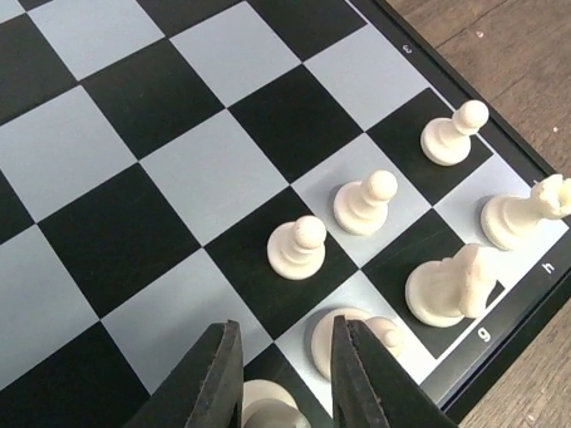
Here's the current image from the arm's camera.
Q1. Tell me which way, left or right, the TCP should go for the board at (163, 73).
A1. left

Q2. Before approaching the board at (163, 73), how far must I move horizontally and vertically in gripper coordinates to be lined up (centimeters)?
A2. 3.9 centimeters left and 3.5 centimeters up

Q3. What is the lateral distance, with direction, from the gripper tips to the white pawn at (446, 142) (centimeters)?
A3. 4.9 centimeters right

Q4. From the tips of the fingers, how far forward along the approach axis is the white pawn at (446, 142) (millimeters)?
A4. 70 millimeters

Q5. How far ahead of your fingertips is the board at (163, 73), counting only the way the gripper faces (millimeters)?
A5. 82 millimeters

